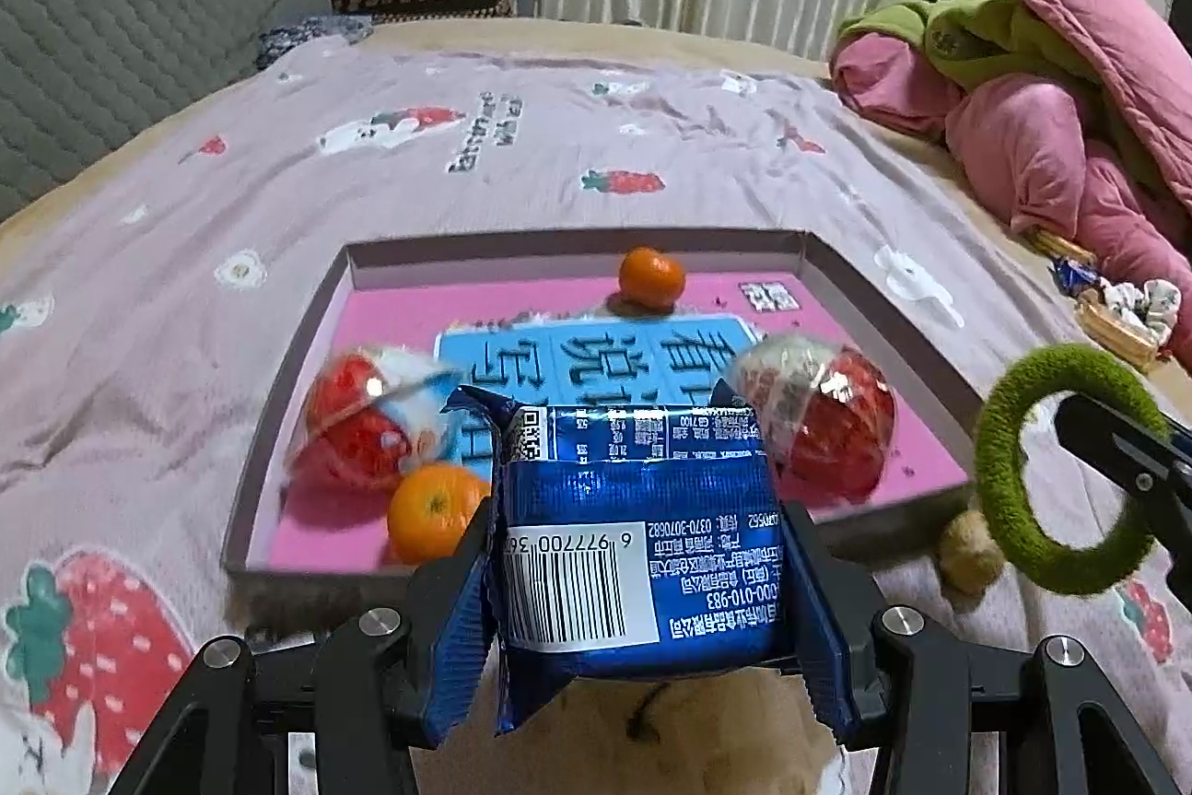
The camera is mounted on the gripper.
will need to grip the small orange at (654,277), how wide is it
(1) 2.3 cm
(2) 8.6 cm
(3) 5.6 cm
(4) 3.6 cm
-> 4
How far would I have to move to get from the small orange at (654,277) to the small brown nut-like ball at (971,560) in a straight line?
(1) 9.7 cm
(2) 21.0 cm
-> 2
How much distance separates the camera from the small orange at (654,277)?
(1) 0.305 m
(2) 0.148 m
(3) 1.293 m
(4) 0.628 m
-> 1
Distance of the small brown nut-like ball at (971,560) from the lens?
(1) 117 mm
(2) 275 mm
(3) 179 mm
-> 3
